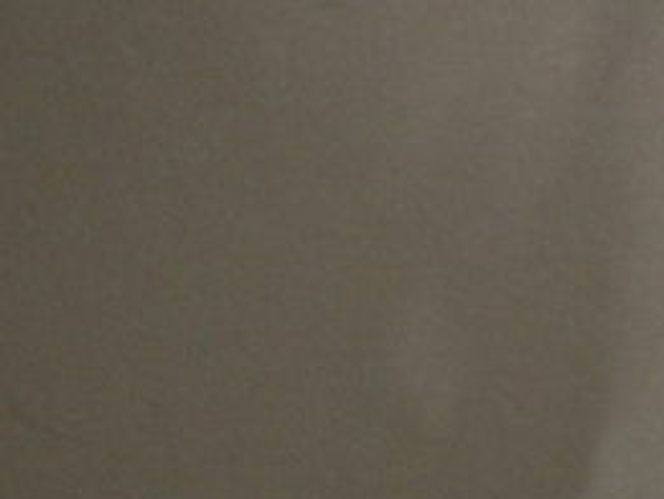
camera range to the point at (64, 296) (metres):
0.148
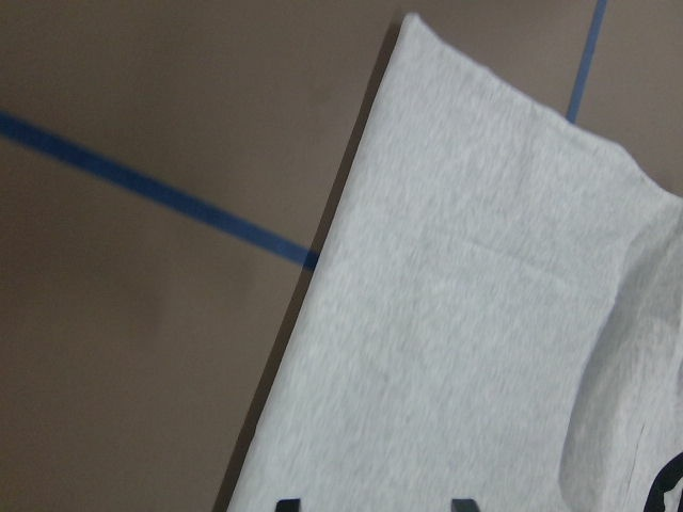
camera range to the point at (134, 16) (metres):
0.219
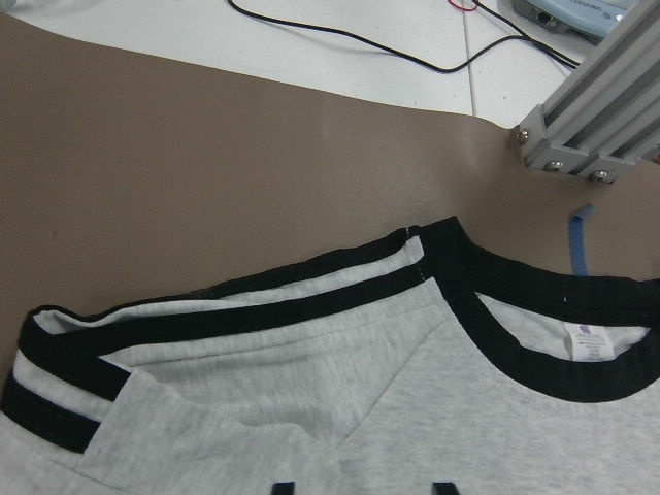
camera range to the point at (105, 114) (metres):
0.248
